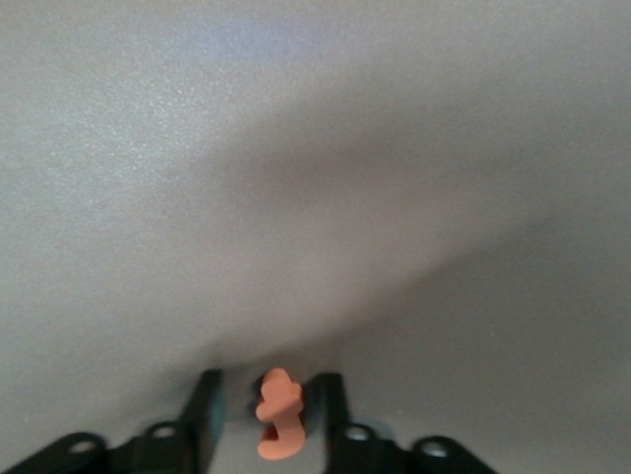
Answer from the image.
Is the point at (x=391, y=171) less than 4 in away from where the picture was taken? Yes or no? No
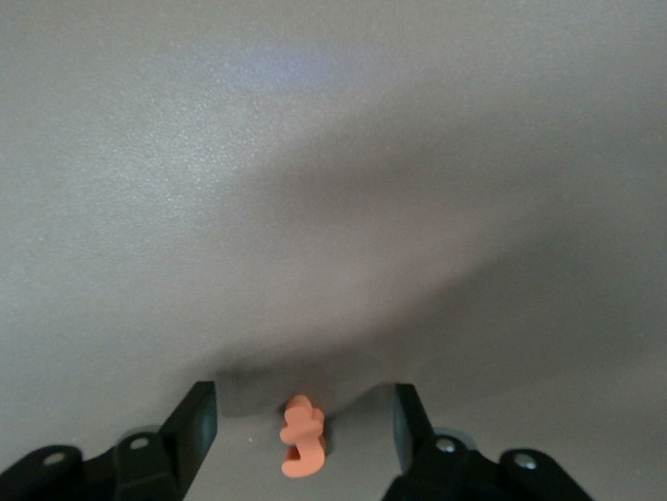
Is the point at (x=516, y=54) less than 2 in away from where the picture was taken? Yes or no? No
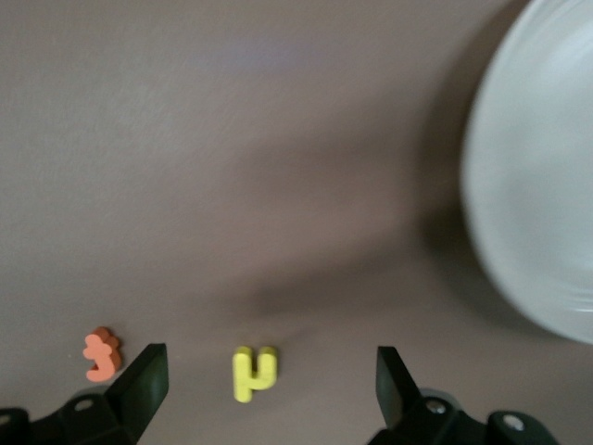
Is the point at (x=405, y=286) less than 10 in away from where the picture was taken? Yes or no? Yes
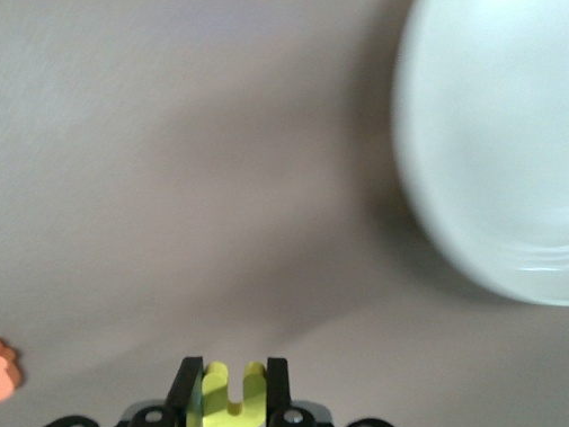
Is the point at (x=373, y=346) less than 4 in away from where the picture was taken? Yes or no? No
